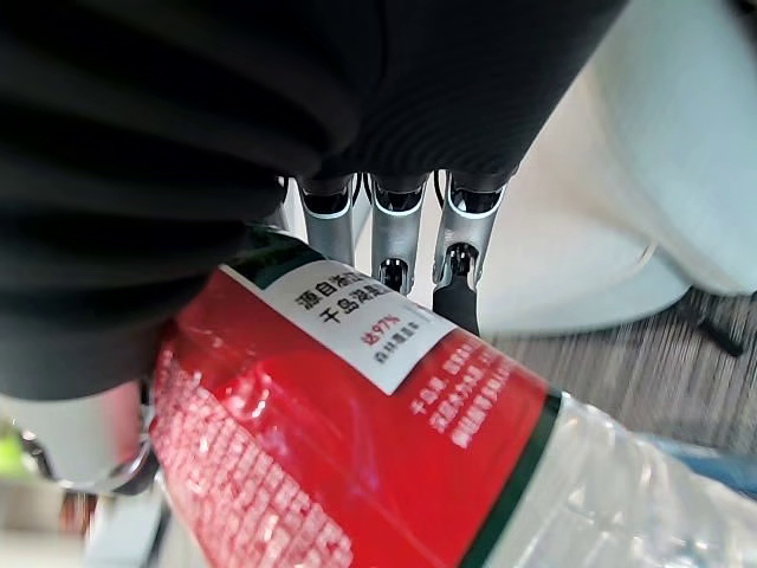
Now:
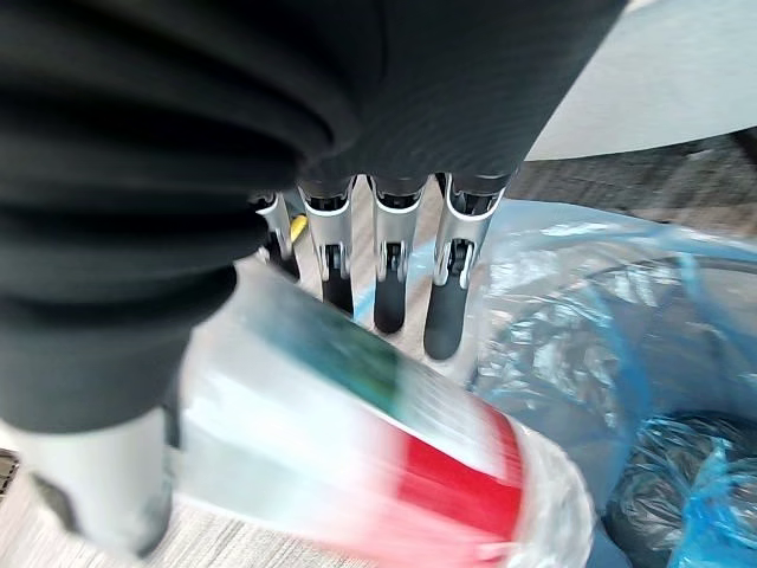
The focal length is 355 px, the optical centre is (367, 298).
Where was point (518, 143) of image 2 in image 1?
on the gripper
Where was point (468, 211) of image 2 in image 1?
on the gripper
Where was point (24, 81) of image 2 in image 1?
on the gripper
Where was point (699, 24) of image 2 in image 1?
[601, 276]
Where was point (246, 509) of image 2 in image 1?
out of view
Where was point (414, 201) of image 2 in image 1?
on the gripper
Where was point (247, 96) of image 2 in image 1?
on the gripper
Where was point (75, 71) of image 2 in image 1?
on the gripper
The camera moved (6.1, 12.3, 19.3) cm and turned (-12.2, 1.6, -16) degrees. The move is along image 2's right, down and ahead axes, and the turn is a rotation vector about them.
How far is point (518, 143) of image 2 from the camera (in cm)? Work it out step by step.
Same point in image 1: it moves with the camera, so can't triangulate
Estimated depth ≈ 6.7 cm
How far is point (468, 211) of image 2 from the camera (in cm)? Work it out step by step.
Same point in image 1: it moves with the camera, so can't triangulate
Estimated depth ≈ 11.2 cm
